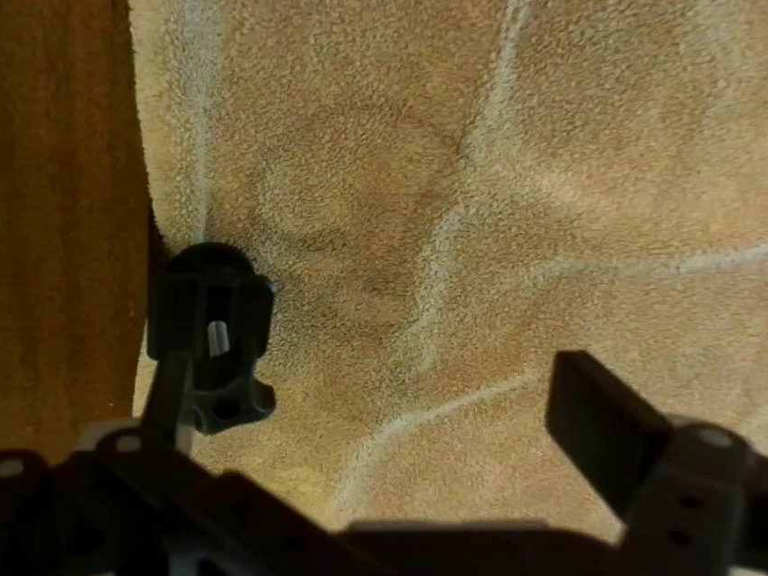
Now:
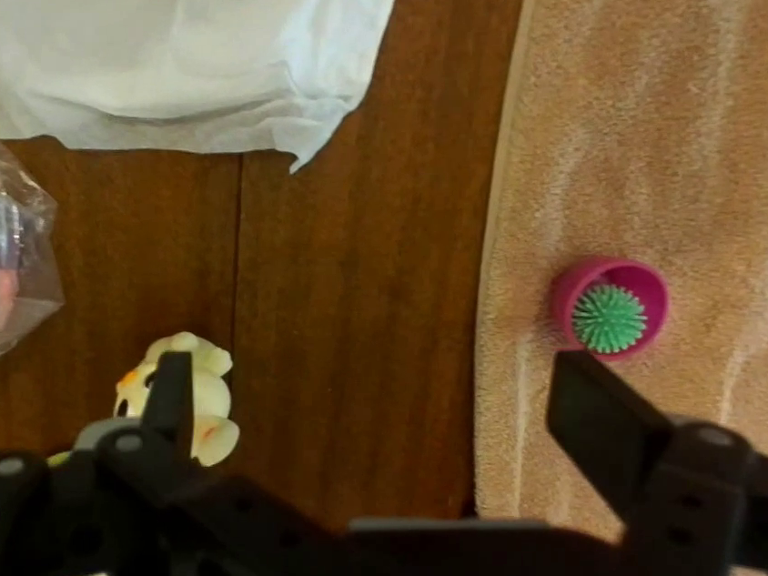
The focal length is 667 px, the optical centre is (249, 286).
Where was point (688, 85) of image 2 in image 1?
out of view
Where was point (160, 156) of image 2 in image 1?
out of view
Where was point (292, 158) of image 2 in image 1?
out of view
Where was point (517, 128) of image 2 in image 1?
out of view
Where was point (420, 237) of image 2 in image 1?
out of view
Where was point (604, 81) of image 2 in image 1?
out of view
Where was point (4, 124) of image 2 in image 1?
out of view
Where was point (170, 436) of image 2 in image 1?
on the gripper
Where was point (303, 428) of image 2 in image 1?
out of view
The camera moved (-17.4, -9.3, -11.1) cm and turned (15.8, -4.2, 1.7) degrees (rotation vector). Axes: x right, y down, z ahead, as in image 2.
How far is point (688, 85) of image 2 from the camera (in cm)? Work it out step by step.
In image 1: out of view, so can't triangulate
Depth by eye ≈ 35.5 cm
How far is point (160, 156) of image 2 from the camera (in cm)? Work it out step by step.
In image 1: out of view, so can't triangulate
Depth by eye ≈ 35.1 cm
